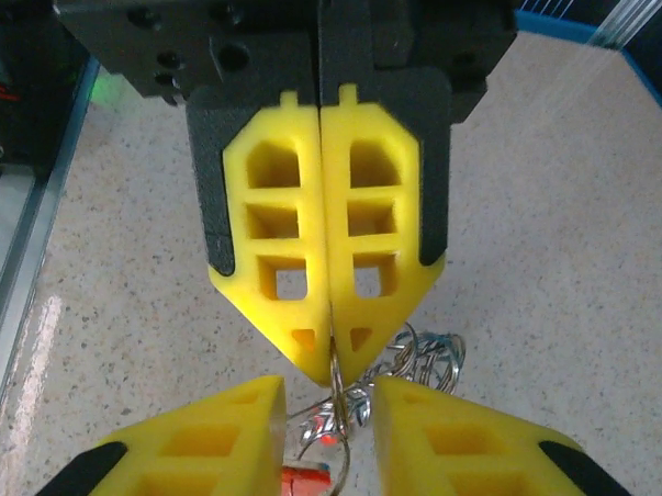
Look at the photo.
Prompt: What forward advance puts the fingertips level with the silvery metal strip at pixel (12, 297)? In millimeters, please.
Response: Roughly 145 mm.

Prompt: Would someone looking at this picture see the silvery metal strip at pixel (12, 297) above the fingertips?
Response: Yes.

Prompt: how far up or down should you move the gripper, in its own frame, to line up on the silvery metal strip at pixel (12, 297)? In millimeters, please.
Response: Down 74 mm.

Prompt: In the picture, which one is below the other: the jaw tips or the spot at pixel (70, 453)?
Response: The spot at pixel (70, 453).

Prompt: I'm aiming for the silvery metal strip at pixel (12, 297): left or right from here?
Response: Left!

